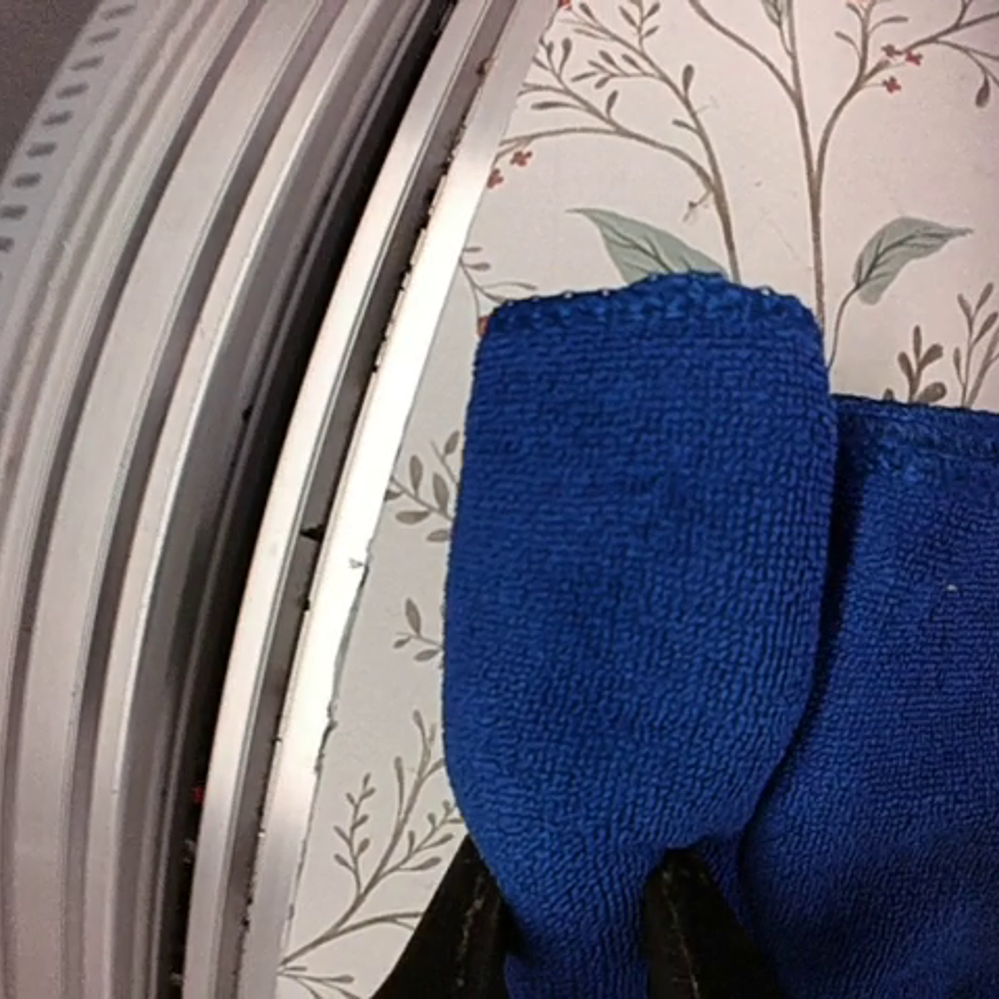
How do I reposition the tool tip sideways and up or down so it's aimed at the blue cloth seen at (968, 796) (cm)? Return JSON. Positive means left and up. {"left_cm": -5.8, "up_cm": 0.9}
